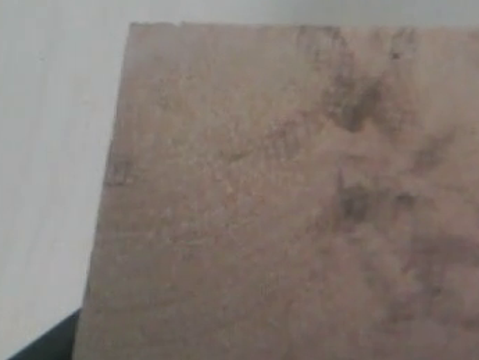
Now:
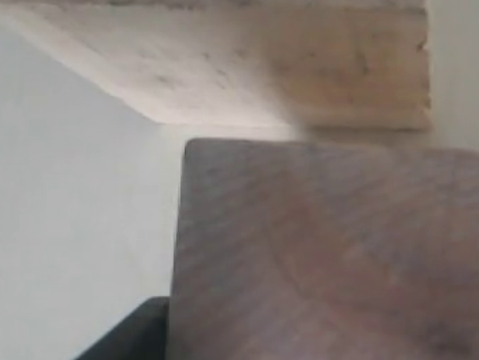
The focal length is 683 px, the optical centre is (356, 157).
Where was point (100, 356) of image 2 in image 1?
on the gripper
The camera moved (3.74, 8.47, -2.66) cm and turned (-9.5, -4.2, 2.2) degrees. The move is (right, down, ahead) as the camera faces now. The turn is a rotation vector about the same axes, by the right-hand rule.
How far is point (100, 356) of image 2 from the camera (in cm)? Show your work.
In image 1: it moves with the camera, so can't triangulate
Estimated depth ≈ 8.7 cm
